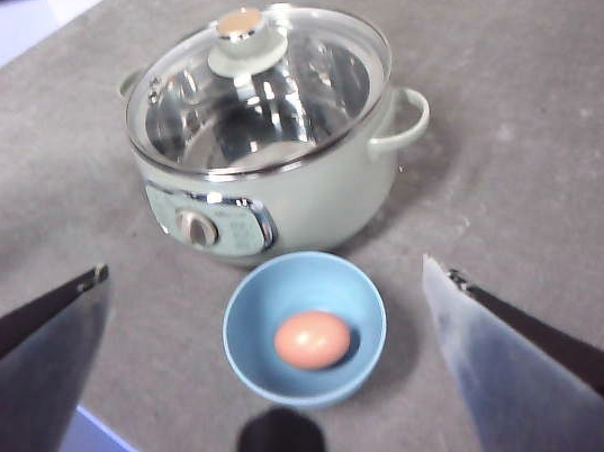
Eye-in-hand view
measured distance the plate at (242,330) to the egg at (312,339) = 5.6 centimetres
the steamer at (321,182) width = 24.7 centimetres
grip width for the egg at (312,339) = 5.9 centimetres
